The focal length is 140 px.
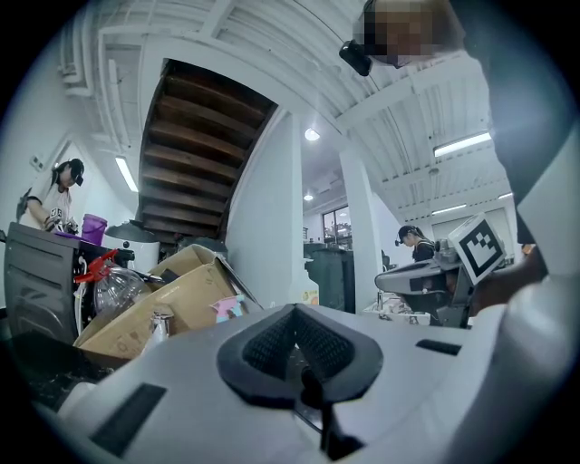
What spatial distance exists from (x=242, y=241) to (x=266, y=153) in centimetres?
106.9

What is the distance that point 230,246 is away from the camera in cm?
191.9

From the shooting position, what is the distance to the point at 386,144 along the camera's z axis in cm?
166.6

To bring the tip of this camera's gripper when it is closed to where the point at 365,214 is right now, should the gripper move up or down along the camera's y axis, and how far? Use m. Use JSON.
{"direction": "up", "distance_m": 0.249}

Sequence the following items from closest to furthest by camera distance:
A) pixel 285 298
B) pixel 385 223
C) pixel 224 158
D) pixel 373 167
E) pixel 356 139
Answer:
pixel 285 298
pixel 224 158
pixel 356 139
pixel 373 167
pixel 385 223

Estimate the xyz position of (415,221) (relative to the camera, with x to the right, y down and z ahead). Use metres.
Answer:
(4.876, -0.453, 4.340)

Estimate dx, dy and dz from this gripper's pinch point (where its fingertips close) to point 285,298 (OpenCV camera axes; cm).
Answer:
(-4.8, 35.2, 68.4)

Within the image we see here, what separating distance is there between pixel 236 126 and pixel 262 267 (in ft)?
5.01

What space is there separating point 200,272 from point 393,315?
3.461ft

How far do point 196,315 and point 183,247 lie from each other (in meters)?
1.16

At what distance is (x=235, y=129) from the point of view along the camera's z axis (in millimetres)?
1222

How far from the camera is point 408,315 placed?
2.024 feet

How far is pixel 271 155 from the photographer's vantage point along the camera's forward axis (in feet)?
4.37

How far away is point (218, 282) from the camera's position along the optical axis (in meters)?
0.31

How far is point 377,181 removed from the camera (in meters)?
2.33

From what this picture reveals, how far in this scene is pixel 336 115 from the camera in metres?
1.38

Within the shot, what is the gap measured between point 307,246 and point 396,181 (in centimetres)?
276.3

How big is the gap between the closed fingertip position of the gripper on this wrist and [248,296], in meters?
0.31

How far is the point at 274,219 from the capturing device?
104.6 centimetres

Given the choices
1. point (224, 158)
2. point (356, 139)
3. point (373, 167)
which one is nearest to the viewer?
point (224, 158)

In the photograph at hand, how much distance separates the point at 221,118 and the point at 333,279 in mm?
1994

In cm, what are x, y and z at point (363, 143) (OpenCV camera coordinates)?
(108.7, -136.3, 172.8)

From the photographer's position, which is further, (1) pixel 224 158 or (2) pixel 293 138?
(1) pixel 224 158

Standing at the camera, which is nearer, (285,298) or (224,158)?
(285,298)

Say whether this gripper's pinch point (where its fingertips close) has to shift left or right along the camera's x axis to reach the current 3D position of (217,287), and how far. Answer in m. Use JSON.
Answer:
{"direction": "left", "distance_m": 0.197}

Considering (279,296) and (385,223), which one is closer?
(279,296)

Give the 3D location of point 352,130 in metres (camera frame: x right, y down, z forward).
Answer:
(0.826, -1.429, 1.545)
